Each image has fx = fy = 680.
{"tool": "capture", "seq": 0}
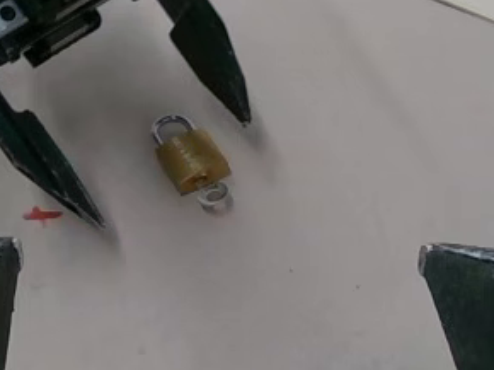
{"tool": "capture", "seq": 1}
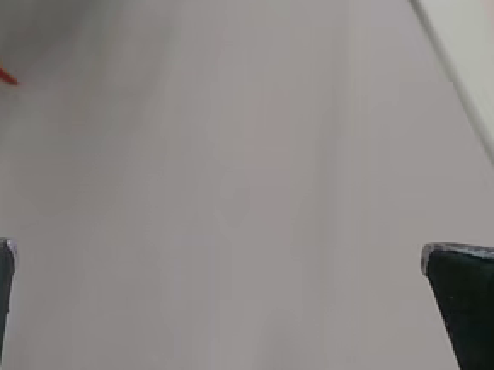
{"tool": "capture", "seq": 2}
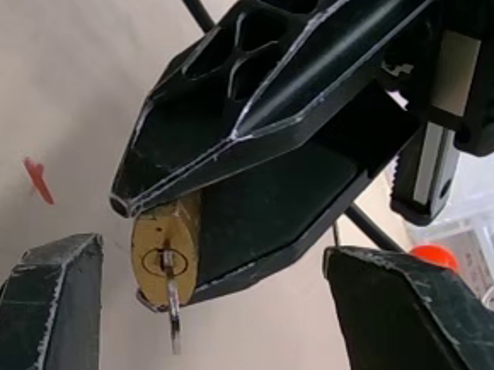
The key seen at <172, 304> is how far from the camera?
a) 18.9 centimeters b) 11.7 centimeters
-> b
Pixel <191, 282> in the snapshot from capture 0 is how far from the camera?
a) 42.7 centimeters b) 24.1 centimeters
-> b
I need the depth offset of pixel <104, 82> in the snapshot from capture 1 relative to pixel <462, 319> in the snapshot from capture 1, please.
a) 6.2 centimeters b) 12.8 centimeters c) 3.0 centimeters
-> b
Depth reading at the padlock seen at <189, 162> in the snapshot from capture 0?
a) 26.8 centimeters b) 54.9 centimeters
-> a
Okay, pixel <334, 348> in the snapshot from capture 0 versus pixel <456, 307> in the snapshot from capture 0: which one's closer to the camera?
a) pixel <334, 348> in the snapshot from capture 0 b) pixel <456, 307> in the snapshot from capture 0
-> b
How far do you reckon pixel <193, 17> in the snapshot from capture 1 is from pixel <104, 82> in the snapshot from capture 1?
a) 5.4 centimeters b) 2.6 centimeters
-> a
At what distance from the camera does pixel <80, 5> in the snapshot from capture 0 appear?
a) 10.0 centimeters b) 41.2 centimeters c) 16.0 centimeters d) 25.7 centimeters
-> d
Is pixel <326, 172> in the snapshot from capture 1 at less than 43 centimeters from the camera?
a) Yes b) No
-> a
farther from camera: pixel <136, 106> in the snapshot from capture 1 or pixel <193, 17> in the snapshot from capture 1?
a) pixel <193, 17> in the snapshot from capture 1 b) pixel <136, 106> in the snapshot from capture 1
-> a
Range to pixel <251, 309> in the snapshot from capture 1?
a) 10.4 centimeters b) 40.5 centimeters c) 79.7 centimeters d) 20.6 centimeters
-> d
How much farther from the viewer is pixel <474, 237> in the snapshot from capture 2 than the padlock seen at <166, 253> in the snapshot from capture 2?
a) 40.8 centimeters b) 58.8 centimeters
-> a
